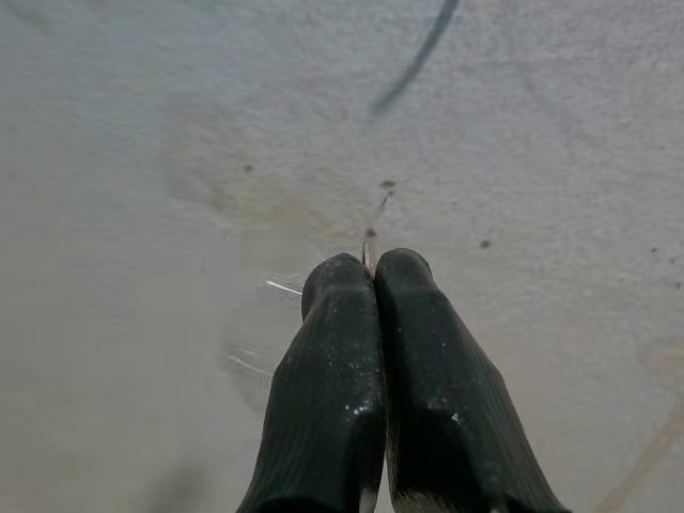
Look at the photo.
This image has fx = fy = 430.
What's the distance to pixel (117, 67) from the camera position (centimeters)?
21.0 centimeters
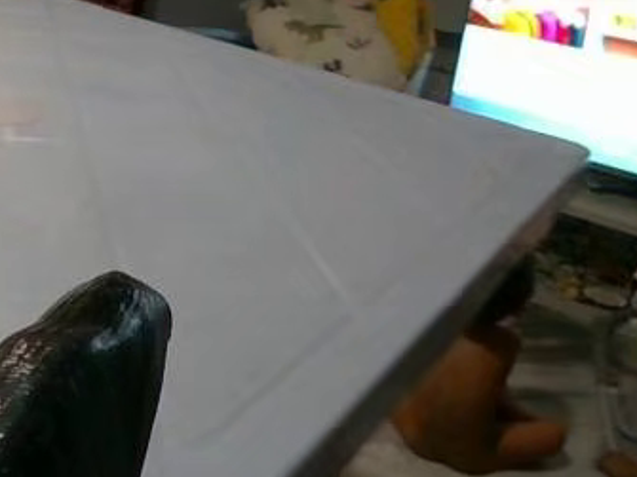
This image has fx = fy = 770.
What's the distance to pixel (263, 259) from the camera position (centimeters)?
46.3 centimeters
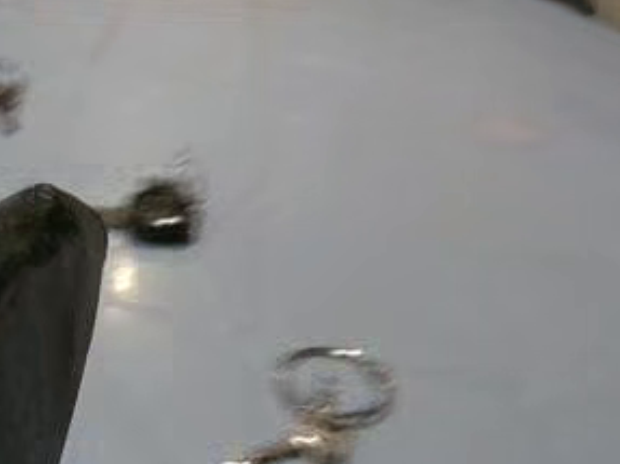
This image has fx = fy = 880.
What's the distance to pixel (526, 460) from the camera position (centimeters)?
32.3 centimeters
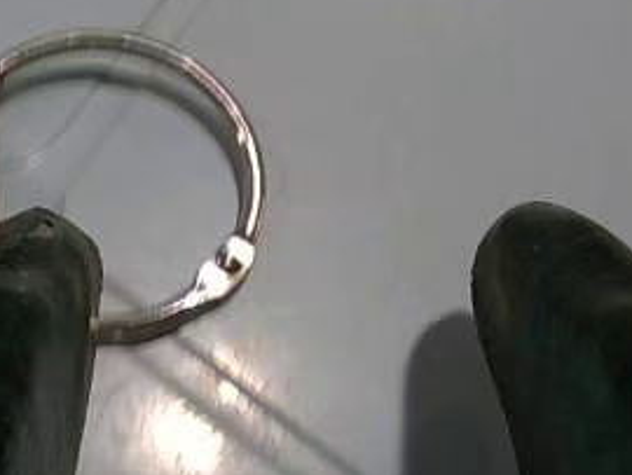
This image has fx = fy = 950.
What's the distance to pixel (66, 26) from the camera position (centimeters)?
13.1 centimeters
